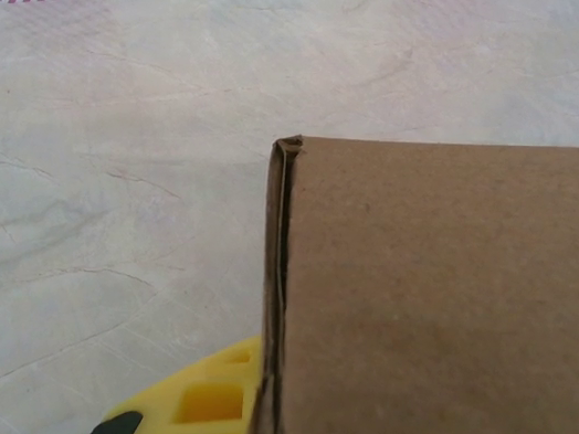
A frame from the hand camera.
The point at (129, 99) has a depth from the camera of 29 centimeters.
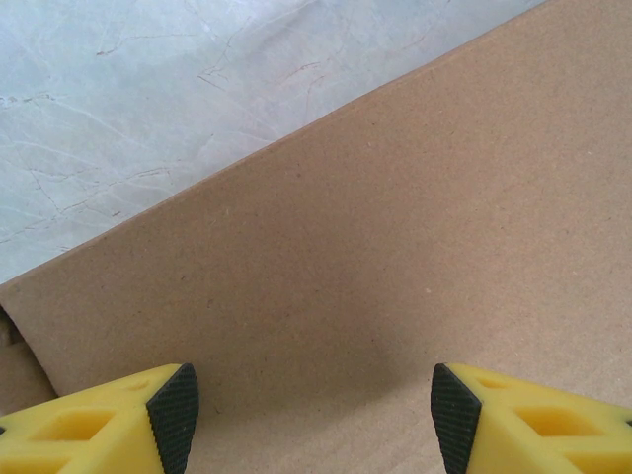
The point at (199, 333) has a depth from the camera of 12 centimeters.
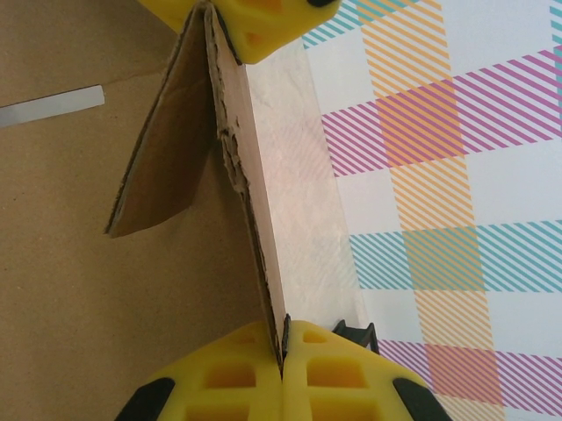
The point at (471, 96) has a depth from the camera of 37 centimeters.
